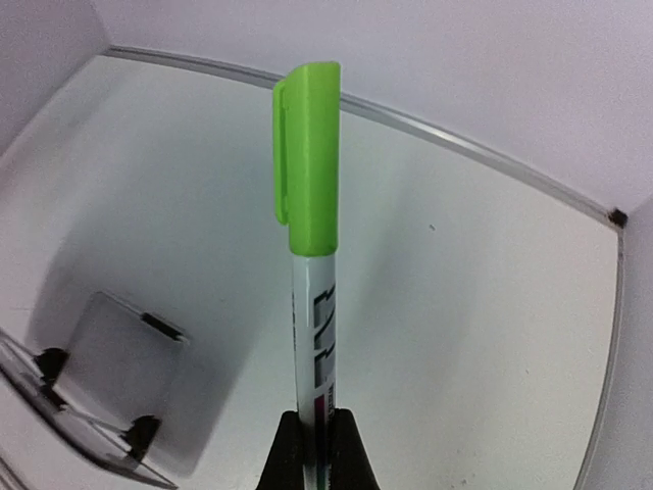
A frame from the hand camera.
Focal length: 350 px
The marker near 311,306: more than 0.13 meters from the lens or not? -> no
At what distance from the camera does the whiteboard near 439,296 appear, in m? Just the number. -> 0.382
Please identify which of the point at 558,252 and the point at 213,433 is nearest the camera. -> point at 213,433
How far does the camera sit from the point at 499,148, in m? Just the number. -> 0.488
